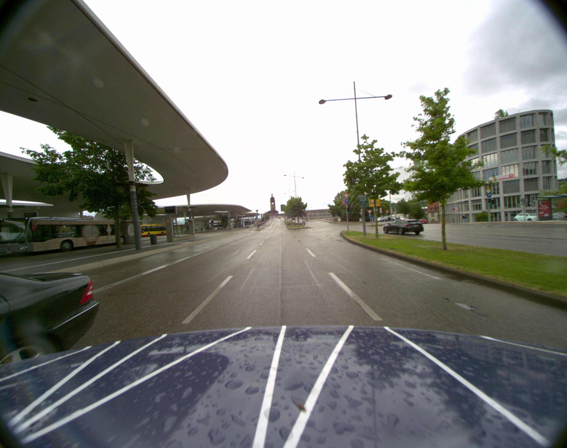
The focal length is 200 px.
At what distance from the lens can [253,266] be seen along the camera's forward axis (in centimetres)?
801

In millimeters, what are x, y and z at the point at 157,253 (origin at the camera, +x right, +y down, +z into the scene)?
(-7808, 1669, 12234)

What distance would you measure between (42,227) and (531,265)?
28475mm

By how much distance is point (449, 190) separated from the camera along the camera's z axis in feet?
27.2

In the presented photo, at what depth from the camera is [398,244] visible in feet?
39.3

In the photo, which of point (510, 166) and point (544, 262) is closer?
point (544, 262)

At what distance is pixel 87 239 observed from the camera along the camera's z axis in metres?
19.3

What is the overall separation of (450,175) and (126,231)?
30.6 m

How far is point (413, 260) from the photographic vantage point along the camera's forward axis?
7426mm

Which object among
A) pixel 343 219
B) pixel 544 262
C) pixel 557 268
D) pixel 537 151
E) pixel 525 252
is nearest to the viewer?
pixel 557 268

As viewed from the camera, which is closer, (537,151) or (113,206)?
(113,206)

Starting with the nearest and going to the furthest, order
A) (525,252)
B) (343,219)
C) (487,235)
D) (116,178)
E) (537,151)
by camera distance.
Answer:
(525,252), (116,178), (487,235), (537,151), (343,219)

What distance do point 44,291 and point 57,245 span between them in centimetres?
2132

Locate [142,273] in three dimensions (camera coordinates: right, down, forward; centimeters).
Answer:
(-526, 177, 739)

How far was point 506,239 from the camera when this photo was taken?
13.0m

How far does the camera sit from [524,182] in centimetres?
4622

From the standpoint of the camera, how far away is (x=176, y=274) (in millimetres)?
7116

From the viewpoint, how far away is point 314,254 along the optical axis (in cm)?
1042

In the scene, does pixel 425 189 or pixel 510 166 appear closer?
pixel 425 189

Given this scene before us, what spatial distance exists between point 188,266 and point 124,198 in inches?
473

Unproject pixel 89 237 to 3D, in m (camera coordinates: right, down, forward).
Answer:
(-19.14, 1.11, 19.57)

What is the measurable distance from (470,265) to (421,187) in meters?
3.50

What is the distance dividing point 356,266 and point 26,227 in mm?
23512
